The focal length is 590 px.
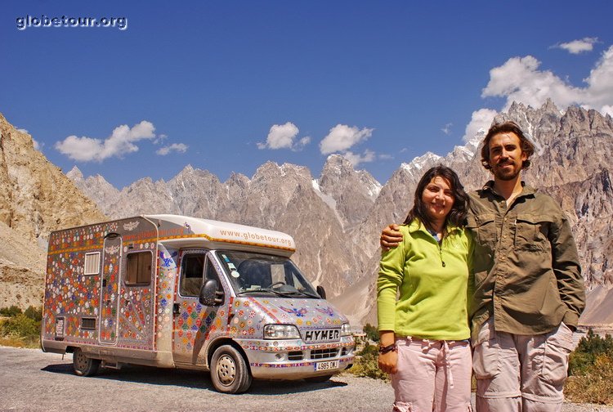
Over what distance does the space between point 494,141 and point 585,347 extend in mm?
22381

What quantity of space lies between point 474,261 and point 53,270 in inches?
426

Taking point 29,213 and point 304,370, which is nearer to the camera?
point 304,370

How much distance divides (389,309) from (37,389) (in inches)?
307

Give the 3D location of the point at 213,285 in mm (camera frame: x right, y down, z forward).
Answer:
(-1388, 1193, 8773)

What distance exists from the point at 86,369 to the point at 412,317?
30.8 feet

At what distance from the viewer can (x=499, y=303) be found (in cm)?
375

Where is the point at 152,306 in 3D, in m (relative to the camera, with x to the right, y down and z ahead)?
(-2.59, 1.68, 9.86)

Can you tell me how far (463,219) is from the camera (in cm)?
396

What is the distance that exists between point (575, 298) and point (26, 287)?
42.3m

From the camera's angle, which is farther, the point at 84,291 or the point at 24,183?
the point at 24,183

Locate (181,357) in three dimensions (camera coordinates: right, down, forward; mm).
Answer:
(-2002, 2435, 9414)

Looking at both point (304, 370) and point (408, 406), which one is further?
point (304, 370)

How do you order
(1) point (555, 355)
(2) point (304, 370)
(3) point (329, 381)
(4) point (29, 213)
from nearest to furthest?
1. (1) point (555, 355)
2. (2) point (304, 370)
3. (3) point (329, 381)
4. (4) point (29, 213)

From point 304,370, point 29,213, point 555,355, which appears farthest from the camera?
point 29,213

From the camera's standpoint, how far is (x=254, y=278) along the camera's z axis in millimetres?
9398

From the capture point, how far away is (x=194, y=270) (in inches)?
378

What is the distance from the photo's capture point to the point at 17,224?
56031mm

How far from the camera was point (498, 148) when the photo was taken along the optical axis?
4.07 m

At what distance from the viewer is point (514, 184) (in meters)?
4.05

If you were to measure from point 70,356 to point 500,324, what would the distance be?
1375cm

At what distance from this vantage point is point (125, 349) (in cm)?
1026

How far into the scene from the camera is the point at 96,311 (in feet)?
36.2
